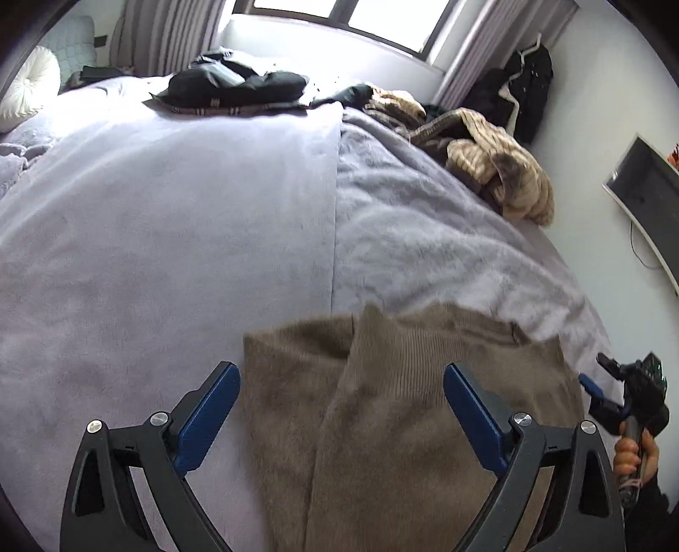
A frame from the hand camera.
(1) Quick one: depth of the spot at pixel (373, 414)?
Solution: around 0.162 meters
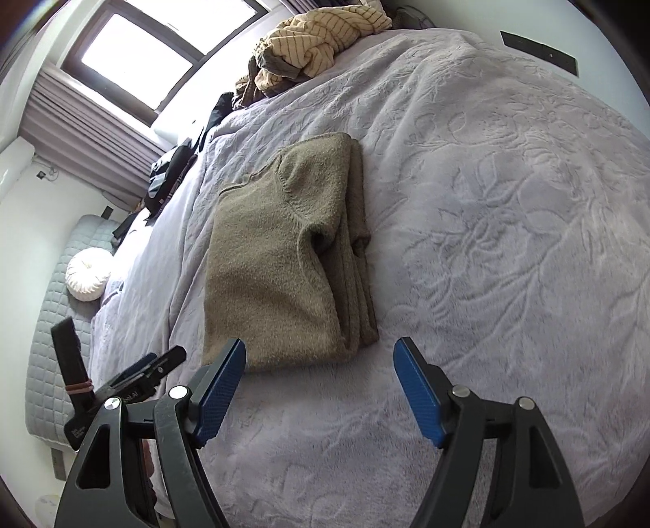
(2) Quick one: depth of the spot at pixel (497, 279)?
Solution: around 0.121 meters
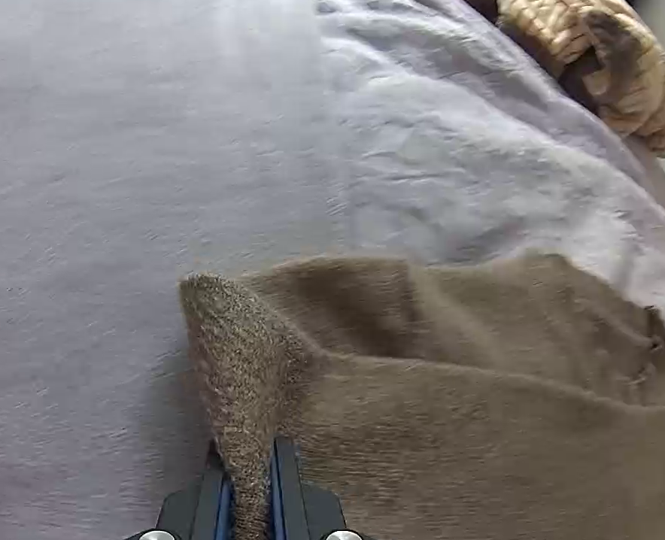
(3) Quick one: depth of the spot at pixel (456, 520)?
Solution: around 0.127 meters
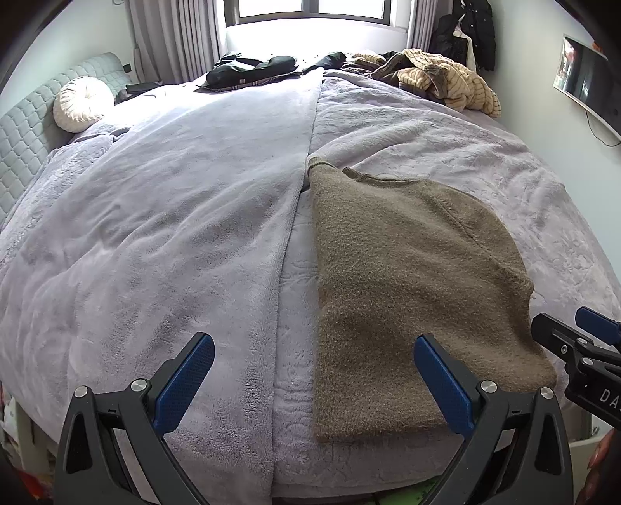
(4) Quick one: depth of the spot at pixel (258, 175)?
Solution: around 0.313 meters
